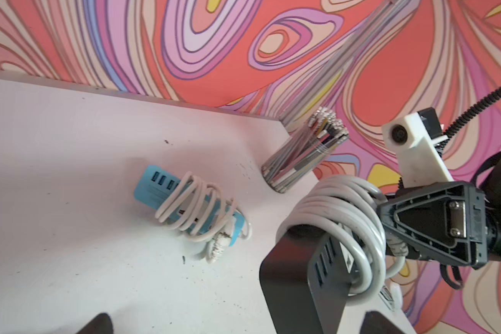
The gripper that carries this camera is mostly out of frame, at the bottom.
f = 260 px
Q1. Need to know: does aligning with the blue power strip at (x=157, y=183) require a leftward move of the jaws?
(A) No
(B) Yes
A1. B

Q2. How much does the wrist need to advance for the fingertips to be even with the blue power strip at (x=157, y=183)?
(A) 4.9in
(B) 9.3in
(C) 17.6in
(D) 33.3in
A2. B

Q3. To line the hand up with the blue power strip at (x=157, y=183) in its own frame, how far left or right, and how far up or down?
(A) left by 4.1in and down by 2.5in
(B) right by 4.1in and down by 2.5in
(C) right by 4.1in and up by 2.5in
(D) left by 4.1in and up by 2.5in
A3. A

